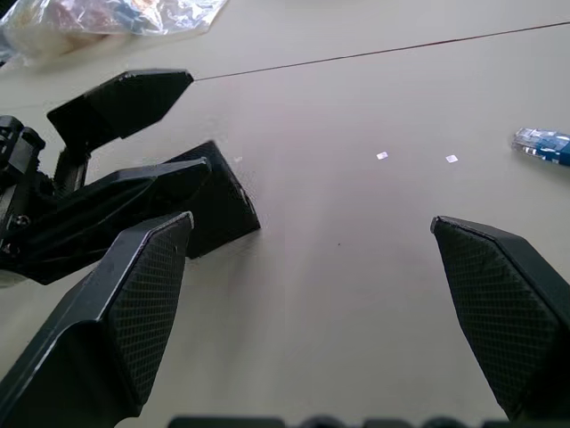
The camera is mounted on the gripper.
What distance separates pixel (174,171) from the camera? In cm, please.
Close to 12.6 cm.
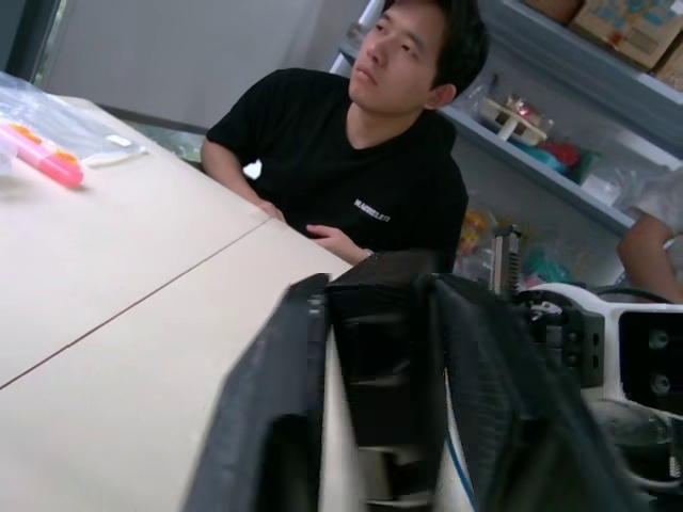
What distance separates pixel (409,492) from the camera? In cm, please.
Close to 9.5 cm.
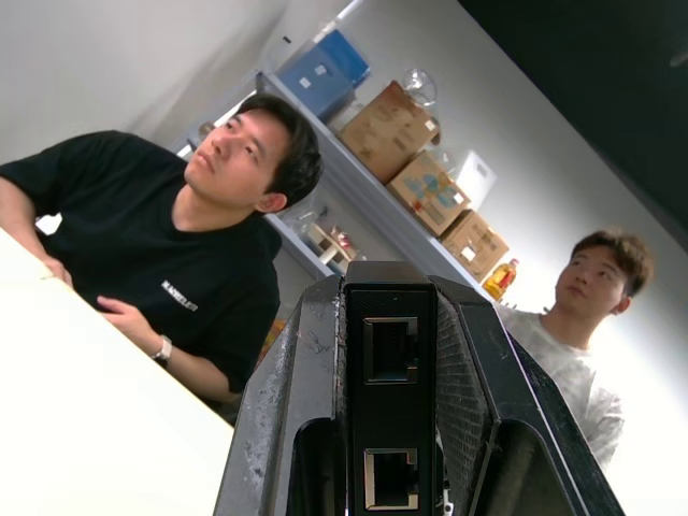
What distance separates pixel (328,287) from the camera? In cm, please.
Close to 8.6 cm.
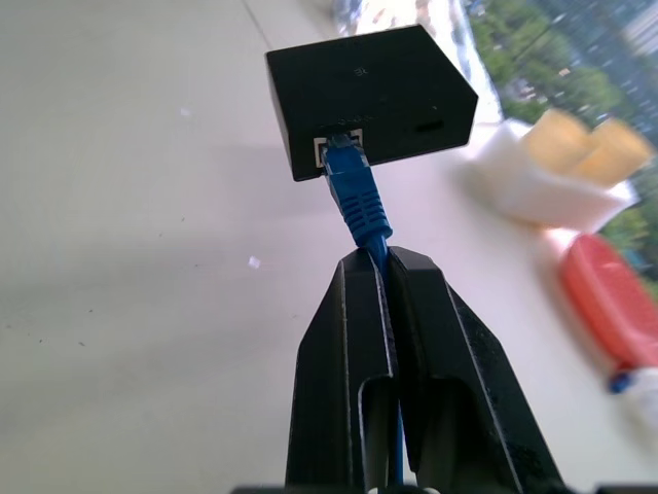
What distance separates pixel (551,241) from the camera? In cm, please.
Close to 47.5 cm.
